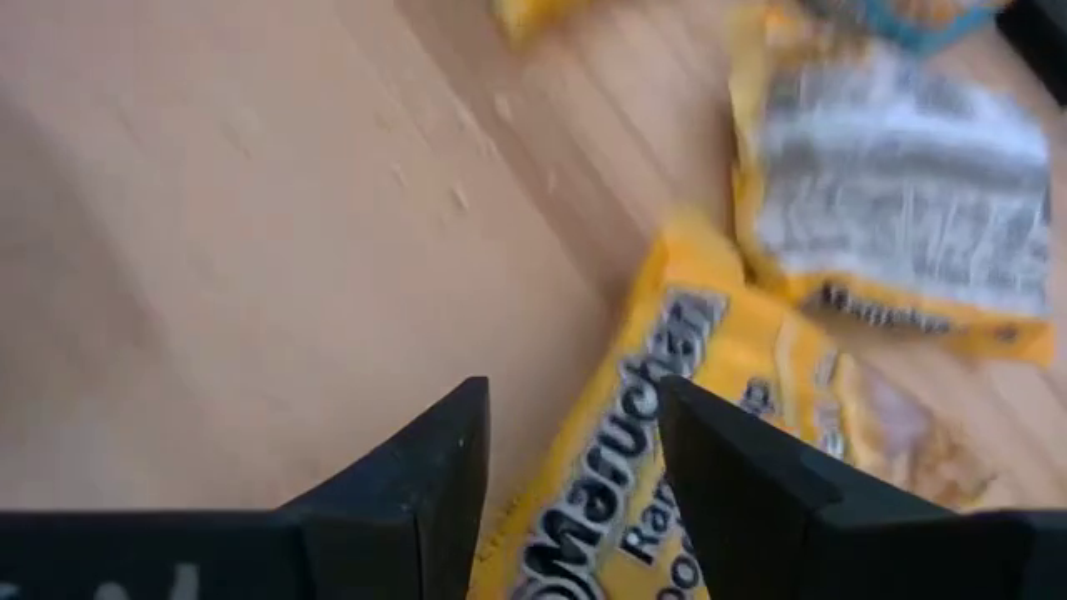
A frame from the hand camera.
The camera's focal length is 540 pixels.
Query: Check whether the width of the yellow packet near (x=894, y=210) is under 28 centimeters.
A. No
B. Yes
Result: B
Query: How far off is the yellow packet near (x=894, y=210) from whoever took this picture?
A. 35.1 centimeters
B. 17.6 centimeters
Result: B
